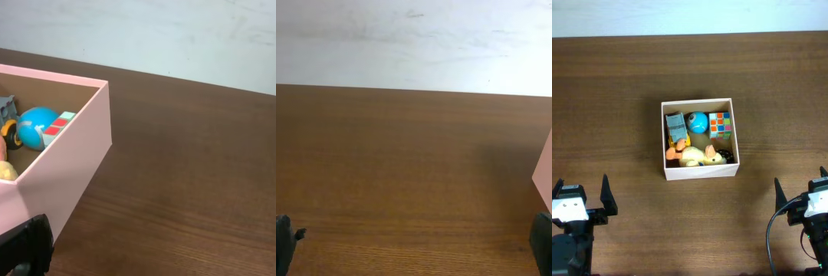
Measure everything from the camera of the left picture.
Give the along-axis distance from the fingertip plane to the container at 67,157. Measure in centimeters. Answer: 14.5 centimeters
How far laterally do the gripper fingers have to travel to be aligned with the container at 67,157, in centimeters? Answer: left by 10.6 centimeters
